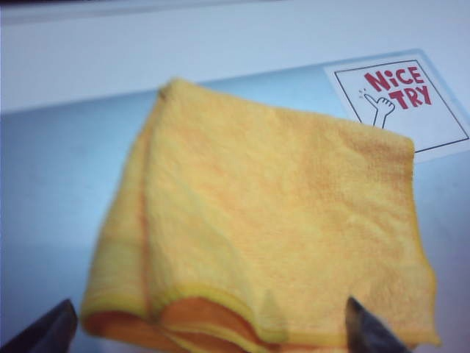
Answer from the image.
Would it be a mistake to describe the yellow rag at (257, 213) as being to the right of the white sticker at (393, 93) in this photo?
Yes.

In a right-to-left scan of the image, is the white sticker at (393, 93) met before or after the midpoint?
Before.

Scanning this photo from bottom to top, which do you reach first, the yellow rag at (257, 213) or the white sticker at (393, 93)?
The yellow rag.

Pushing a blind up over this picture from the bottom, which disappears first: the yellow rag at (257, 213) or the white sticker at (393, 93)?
The yellow rag.

